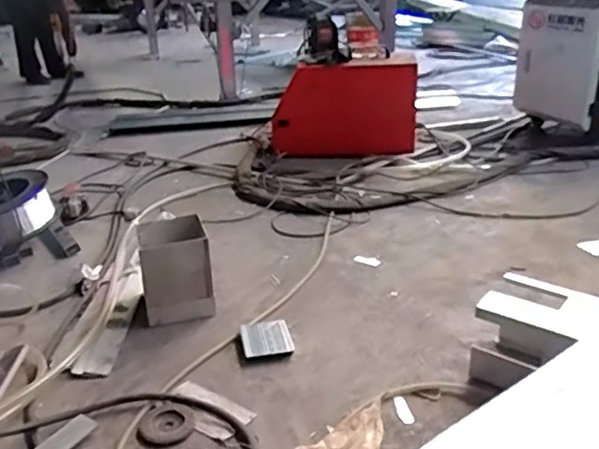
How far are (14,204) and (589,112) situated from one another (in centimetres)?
219.4

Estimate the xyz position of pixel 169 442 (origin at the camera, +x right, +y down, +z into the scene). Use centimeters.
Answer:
(-21.8, 36.6, 99.4)

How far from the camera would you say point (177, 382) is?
1151 millimetres

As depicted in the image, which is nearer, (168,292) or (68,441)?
(68,441)

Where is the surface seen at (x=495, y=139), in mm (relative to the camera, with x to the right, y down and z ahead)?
(841, -366, 2610)

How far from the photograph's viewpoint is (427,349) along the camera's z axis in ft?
3.992

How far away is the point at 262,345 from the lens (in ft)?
4.026

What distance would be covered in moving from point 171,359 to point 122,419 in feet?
0.641

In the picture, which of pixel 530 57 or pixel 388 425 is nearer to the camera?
pixel 388 425

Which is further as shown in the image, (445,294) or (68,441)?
(445,294)

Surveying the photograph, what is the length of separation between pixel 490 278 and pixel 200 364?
75.0cm

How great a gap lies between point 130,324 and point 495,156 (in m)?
1.643

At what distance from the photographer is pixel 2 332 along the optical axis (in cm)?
130.6

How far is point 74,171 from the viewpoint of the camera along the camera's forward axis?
235.1 cm

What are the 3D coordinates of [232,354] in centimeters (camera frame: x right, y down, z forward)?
(-13.8, 26.8, 122.4)

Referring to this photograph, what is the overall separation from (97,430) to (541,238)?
1.293 m

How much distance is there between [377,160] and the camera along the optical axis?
2370 millimetres

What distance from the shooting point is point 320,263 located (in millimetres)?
1592

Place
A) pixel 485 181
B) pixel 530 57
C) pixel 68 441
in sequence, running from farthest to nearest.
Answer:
pixel 530 57 → pixel 485 181 → pixel 68 441

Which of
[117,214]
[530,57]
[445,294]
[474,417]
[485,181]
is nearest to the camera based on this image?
[474,417]

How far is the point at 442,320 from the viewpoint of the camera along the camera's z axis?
1312mm

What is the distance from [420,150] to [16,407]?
1.838m

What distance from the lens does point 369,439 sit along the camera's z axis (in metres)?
0.973
